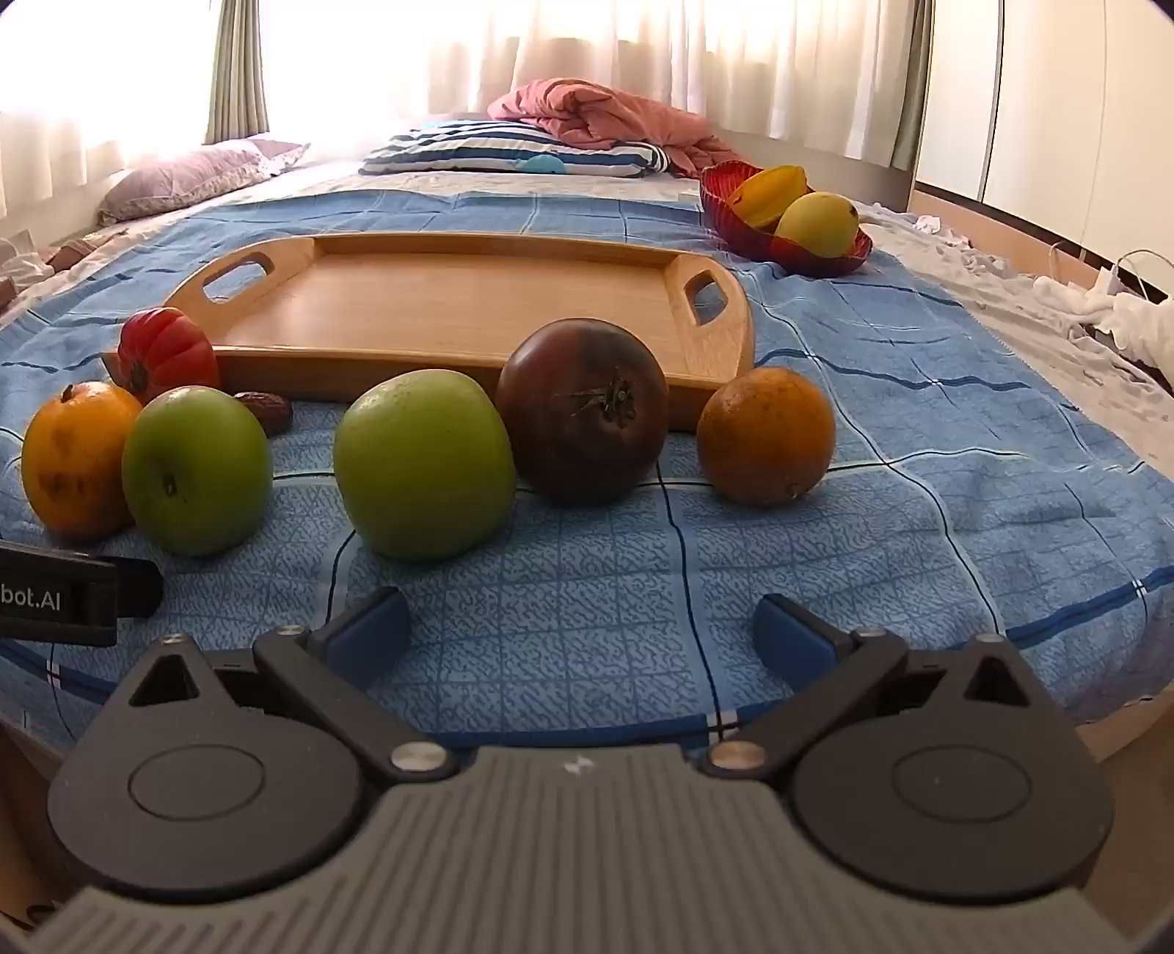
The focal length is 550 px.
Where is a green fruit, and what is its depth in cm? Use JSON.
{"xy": [425, 478], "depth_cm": 14.6}
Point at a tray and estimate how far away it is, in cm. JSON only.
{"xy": [344, 312], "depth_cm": 31.4}
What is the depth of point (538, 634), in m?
0.14
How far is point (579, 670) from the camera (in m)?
0.14
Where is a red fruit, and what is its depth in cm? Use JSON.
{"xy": [580, 398], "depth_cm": 17.3}
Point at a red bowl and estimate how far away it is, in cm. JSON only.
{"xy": [719, 180], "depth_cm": 58.4}
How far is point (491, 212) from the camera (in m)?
0.60
